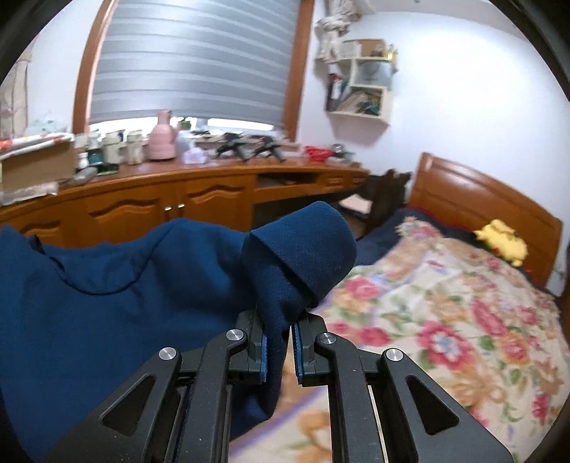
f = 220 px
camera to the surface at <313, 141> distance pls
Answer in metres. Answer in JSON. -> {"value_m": 1.80}
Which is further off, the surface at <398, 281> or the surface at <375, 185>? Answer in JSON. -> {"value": "surface at <375, 185>"}
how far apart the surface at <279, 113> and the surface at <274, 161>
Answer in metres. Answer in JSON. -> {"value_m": 0.61}
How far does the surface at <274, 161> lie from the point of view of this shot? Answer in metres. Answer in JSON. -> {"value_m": 1.18}
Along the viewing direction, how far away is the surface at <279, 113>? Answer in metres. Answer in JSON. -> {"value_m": 1.49}
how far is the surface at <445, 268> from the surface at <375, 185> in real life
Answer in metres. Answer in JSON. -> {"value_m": 1.06}
